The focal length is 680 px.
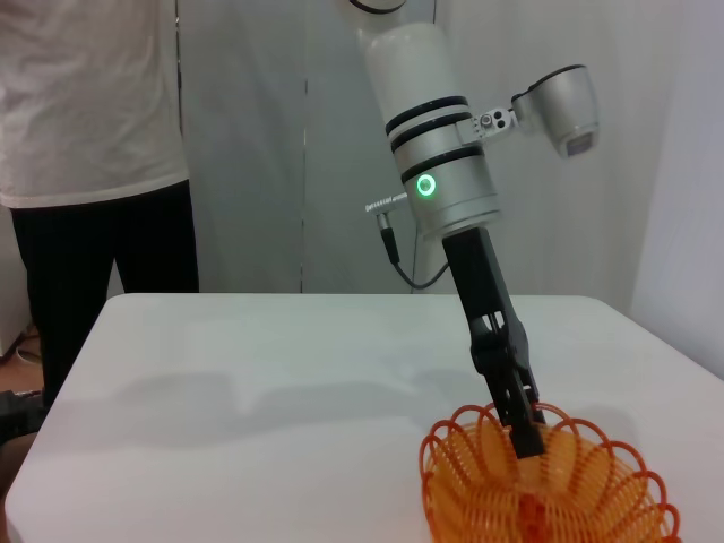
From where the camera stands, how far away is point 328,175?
1806 millimetres

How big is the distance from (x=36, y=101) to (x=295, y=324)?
2.142 feet

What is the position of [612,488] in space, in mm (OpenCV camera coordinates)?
(150, 133, 426)

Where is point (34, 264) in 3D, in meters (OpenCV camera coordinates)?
(-0.596, -0.016, 1.230)

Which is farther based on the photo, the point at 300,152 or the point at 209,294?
the point at 300,152

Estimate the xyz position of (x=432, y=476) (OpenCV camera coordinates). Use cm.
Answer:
(3.7, 11.8, 40.0)

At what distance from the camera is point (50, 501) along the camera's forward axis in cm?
41.6

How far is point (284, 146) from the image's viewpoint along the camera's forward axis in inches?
69.50

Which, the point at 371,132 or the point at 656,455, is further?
the point at 371,132

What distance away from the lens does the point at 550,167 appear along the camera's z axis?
1105 mm

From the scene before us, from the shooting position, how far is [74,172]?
1156 millimetres

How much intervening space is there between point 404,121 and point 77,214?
0.926 m

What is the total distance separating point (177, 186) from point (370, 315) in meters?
0.714

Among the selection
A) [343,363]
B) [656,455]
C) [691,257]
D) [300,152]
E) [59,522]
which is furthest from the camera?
[300,152]

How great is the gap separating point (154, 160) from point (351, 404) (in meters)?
0.838

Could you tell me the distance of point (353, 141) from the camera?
5.848ft

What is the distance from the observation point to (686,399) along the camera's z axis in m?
0.634

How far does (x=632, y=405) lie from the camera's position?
2.014ft

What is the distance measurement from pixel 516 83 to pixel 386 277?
807mm

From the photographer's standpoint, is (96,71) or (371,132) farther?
(371,132)

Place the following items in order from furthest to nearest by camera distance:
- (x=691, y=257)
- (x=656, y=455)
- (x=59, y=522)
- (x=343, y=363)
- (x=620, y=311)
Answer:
(x=620, y=311), (x=691, y=257), (x=343, y=363), (x=656, y=455), (x=59, y=522)

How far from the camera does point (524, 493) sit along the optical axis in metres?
0.434

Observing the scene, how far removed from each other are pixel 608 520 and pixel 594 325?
16.43 inches
